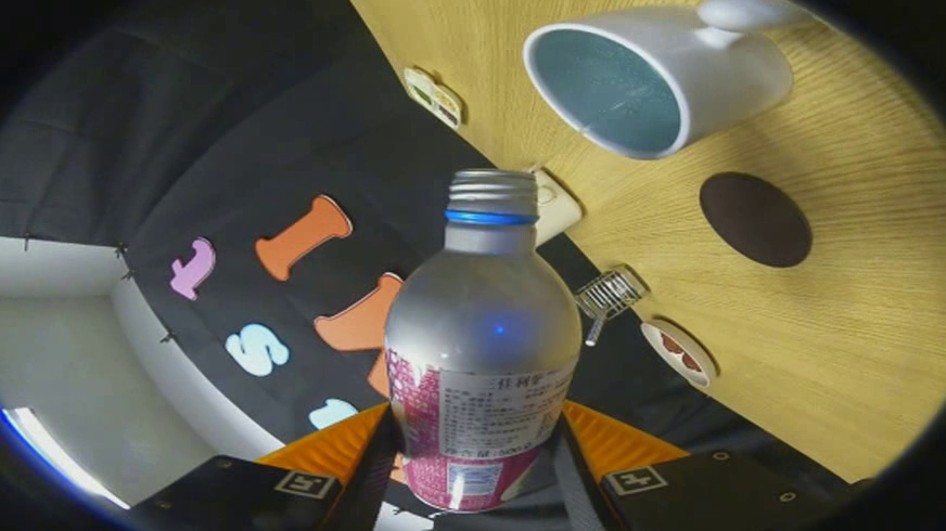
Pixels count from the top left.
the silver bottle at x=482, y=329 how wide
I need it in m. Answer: 0.06m
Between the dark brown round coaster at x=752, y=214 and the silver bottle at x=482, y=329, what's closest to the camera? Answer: The silver bottle
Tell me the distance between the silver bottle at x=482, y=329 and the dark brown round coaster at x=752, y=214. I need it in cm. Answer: 25cm
